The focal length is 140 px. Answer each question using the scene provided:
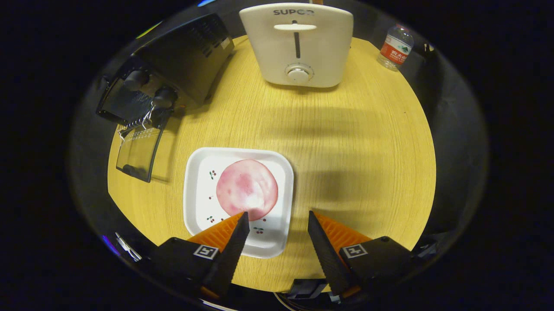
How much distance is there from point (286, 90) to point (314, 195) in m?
0.18

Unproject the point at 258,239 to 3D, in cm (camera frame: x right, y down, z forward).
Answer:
(-2.9, 12.2, 14.8)

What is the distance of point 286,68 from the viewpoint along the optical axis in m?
0.16

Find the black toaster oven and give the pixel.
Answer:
(181,56)

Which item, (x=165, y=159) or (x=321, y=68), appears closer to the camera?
(x=321, y=68)

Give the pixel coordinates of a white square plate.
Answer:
(200,203)

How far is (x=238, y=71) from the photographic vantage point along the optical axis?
0.24 meters

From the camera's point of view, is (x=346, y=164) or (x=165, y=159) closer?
(x=346, y=164)

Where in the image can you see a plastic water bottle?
[394, 48]

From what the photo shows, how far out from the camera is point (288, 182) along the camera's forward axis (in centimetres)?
15.6

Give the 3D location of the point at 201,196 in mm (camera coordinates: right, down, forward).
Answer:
(-113, 64, 169)

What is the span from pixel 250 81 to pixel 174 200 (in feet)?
0.94

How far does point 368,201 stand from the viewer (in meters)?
0.14

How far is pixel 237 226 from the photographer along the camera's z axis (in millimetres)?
108

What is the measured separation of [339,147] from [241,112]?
154 mm

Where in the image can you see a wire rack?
(138, 121)

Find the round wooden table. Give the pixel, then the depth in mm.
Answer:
[355, 142], 160 mm

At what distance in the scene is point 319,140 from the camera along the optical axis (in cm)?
16.8

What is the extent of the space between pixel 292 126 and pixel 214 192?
0.477 feet

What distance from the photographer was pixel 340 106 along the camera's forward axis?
17.8 centimetres

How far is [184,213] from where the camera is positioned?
156mm

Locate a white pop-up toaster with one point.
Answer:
(297, 45)
